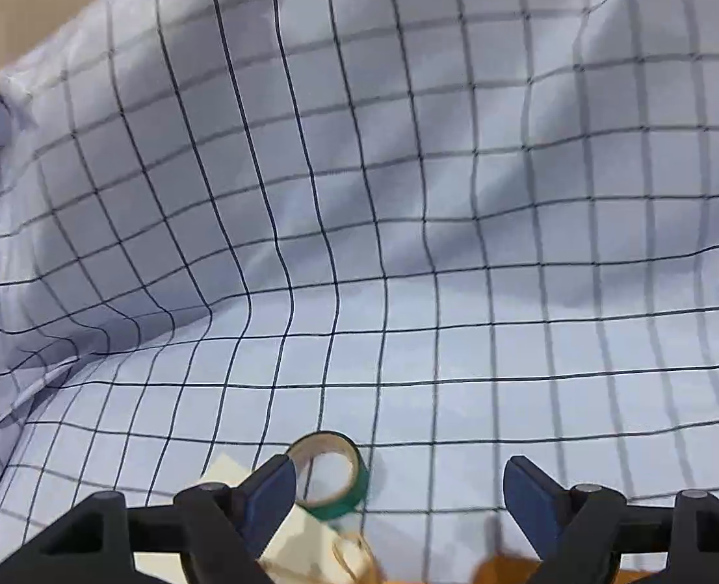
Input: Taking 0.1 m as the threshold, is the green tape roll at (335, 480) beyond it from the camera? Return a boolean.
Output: true
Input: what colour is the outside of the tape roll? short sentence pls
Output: The outside of the tape roll is green.
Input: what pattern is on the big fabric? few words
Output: dark grid of thin lines
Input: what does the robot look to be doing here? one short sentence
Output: It looks like it's reaching toward a few small items lying on a cloth, maybe to pick one up.
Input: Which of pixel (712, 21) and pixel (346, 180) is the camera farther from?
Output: pixel (346, 180)
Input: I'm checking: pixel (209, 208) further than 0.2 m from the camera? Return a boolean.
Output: true
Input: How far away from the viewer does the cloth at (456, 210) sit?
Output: 0.283 m
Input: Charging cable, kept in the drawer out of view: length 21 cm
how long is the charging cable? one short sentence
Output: The charging cable is 21 cm long.
